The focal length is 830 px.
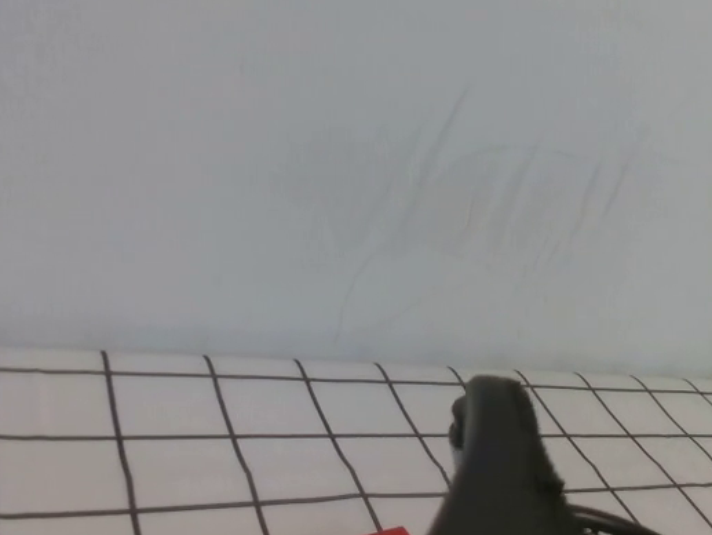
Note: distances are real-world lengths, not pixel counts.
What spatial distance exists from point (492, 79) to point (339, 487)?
0.647 ft

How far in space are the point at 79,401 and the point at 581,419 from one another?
27.1cm

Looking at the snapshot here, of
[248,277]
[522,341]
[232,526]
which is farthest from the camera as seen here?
[522,341]

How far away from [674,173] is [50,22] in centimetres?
33.0

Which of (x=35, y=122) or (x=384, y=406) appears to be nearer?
(x=35, y=122)

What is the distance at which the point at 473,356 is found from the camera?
1.583 ft

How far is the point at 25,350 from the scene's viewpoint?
36.6cm

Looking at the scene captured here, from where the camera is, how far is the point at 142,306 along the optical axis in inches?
15.29

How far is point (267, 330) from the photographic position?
0.421 meters

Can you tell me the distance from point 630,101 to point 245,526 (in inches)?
10.99

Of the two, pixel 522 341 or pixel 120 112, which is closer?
pixel 120 112

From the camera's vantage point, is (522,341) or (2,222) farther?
(522,341)

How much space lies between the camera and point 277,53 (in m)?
0.346

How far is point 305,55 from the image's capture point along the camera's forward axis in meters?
0.350

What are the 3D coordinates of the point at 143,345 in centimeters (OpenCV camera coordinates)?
(-10.0, 3.7, 39.7)

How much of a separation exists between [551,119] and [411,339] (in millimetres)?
139

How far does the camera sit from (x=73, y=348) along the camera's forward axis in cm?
38.3

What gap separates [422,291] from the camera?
1.461 feet

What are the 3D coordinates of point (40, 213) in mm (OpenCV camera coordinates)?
(-130, -22, 348)

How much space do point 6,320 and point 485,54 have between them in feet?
0.797

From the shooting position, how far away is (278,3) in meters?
0.334

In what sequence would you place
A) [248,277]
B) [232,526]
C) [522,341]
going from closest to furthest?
[232,526] → [248,277] → [522,341]

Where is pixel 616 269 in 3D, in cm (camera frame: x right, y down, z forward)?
(15.3, 0.1, 49.0)
